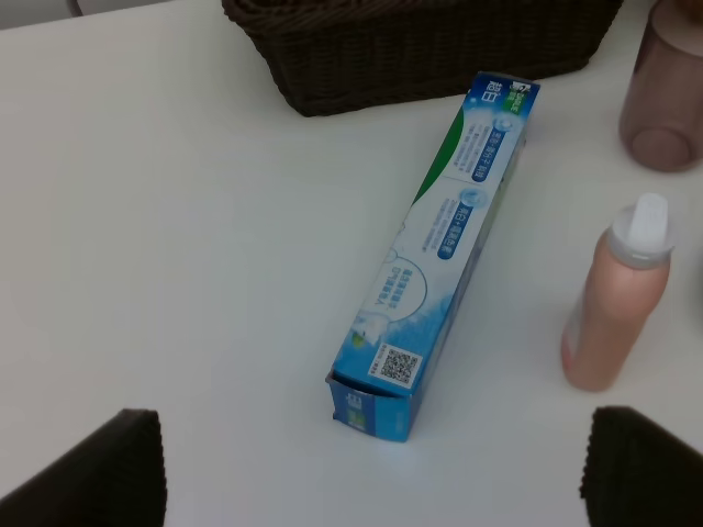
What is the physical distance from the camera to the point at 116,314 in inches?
16.01

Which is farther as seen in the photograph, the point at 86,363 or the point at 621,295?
the point at 86,363

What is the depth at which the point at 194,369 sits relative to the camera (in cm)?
38.3

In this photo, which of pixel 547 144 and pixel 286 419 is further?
pixel 547 144

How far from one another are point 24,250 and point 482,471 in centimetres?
31.8

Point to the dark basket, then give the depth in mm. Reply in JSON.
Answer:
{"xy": [428, 45], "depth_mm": 458}

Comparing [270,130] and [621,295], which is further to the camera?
[270,130]

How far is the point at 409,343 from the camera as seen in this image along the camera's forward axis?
0.320 metres

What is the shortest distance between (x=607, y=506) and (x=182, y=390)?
300mm

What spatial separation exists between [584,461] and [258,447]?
169 millimetres

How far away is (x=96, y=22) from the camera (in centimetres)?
57.6

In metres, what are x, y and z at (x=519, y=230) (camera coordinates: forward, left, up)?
(0.430, -0.103, 0.025)

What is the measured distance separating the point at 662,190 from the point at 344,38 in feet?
0.759

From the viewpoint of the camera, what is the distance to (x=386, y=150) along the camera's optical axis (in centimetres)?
47.6

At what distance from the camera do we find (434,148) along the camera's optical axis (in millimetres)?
475

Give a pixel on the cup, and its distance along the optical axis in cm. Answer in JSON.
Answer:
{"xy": [665, 82], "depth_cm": 39.9}

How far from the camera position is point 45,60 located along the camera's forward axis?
21.64 inches

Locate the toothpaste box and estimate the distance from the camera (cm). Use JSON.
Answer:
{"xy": [439, 247], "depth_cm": 35.4}

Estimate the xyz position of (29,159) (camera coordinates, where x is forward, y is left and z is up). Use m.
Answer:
(0.486, 0.238, 0.078)

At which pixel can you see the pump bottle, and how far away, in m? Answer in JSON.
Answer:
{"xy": [615, 309], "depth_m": 0.300}

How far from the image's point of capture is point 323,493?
0.340 metres
